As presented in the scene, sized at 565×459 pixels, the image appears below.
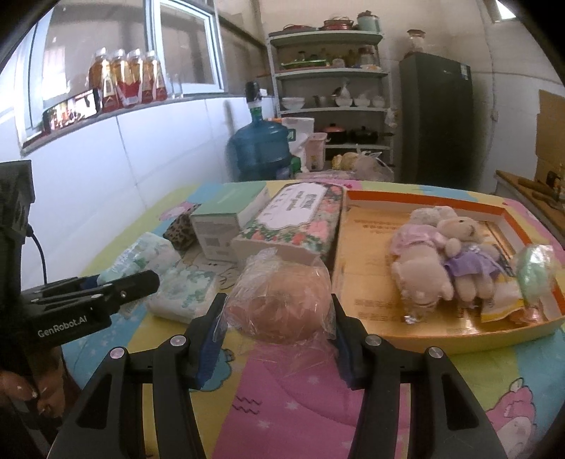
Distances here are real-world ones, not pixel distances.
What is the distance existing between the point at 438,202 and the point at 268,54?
1834 mm

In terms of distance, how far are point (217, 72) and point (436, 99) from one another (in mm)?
1573

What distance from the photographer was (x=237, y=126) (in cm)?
98.3

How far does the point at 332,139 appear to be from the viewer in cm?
174.3

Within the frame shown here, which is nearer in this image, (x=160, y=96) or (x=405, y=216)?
(x=405, y=216)

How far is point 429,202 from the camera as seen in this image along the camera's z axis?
261 mm

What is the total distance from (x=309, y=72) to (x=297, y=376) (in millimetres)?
1965

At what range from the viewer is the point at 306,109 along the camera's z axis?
5.280 feet

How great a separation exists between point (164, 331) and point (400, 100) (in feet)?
7.615

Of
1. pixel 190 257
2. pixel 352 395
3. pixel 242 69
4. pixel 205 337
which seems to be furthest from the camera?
pixel 242 69

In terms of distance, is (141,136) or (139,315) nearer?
(139,315)

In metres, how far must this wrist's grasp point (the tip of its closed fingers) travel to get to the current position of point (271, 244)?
0.064

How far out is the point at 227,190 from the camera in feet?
0.884

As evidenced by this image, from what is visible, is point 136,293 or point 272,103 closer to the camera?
point 136,293

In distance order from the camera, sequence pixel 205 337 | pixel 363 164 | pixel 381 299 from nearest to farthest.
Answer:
pixel 205 337, pixel 381 299, pixel 363 164

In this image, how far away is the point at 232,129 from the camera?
0.935 m

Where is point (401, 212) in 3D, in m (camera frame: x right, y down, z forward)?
(0.183, -0.044, 0.283)

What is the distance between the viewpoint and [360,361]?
0.068 metres

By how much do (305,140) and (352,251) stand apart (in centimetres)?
114.3

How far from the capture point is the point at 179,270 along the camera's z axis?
8.44 inches

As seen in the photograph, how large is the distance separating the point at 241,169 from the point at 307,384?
1.000 metres

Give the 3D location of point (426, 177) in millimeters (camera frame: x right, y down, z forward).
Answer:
(1259, -545, 1473)

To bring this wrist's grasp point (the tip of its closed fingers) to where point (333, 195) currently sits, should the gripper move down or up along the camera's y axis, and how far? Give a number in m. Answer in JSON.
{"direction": "up", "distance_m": 0.090}

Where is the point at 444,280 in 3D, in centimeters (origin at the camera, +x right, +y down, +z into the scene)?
(13.2, 3.1, 13.4)

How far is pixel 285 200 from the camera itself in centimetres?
23.5

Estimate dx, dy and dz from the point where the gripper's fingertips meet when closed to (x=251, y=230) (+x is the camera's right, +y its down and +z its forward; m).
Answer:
(-0.025, -0.046, 0.069)

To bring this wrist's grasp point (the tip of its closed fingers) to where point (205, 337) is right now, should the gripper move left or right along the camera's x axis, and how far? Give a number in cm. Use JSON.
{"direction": "left", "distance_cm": 3.1}
